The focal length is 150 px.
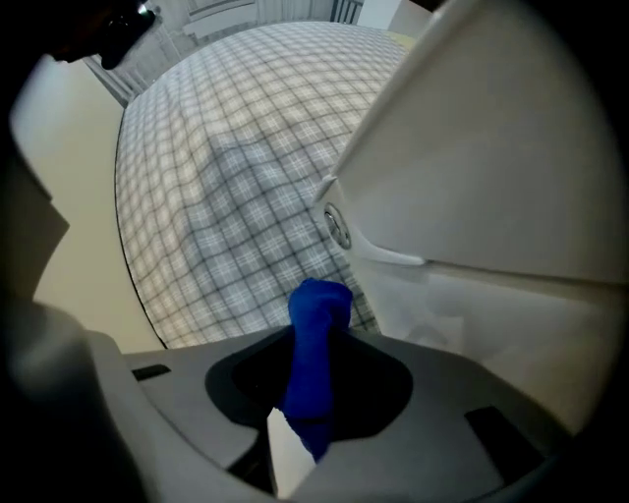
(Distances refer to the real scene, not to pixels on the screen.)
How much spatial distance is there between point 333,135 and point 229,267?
440mm

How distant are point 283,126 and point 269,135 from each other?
0.046m

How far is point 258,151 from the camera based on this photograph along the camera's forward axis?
0.324m

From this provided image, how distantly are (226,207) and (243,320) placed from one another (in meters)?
0.285

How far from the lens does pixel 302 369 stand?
0.084 meters

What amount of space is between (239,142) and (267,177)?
14.1 cm

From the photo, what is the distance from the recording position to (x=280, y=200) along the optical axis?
33.1cm

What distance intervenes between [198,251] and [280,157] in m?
0.317

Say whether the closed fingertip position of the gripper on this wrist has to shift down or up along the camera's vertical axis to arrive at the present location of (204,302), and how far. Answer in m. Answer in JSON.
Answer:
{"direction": "down", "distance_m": 0.082}

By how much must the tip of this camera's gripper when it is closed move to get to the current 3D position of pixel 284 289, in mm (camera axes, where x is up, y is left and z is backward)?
(-40, 67, -242)

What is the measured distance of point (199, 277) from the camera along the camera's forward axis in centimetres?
32.3

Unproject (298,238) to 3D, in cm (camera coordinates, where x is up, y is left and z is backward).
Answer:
(3.0, 3.8, -33.7)

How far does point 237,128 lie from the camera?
315mm

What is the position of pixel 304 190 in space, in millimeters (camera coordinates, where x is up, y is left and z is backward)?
(145, 26, -335)

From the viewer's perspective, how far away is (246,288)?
338mm

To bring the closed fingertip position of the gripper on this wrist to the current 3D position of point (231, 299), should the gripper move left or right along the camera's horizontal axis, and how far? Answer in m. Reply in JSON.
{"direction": "left", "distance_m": 0.199}

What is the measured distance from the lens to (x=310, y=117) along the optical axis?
0.330 metres

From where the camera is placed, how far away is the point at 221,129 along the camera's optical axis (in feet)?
1.012

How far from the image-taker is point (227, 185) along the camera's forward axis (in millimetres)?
321

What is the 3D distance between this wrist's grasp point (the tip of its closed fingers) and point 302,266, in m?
0.238

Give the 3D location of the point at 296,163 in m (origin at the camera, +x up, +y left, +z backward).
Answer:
(0.217, 0.046, -0.333)

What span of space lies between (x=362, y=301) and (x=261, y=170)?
40.7 centimetres
